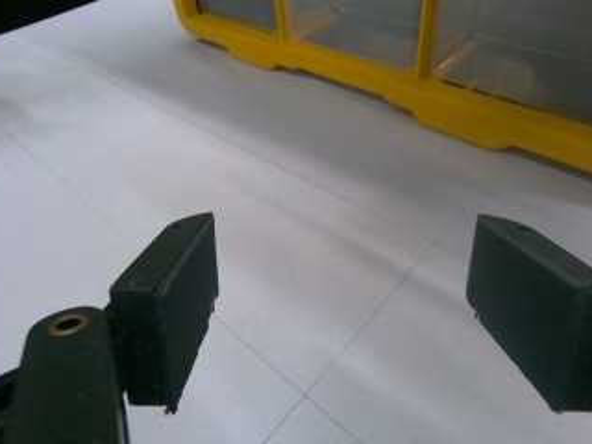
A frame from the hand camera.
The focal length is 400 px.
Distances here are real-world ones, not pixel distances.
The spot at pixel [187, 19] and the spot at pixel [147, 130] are 6 inches apart.
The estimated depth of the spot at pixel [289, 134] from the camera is 10 inches.
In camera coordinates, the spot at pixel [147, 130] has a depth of 11 inches.
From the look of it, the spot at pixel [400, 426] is 5 inches from the camera.
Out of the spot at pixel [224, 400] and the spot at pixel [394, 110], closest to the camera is the spot at pixel [224, 400].
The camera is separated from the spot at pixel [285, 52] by 12 inches.
